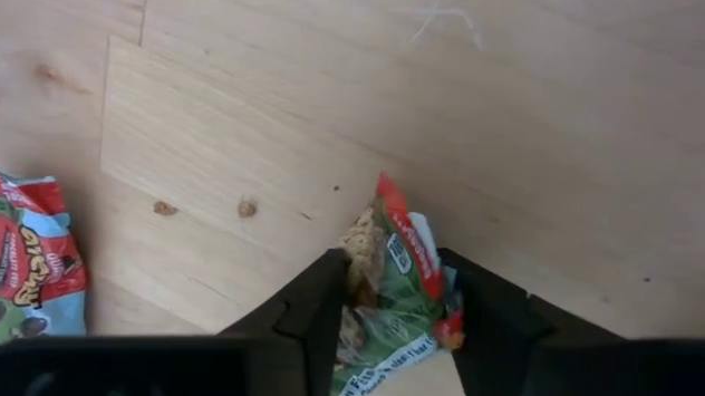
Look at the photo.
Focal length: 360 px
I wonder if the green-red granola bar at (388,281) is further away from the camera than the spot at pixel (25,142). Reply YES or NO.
NO.

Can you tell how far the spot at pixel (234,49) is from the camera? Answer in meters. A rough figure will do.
0.10 m.

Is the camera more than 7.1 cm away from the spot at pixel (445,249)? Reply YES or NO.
YES.

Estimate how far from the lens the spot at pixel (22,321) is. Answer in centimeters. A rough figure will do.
13 cm.

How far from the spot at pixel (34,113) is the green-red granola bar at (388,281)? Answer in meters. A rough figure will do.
0.14 m.

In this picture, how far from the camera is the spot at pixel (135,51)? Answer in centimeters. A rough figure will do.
11 cm.

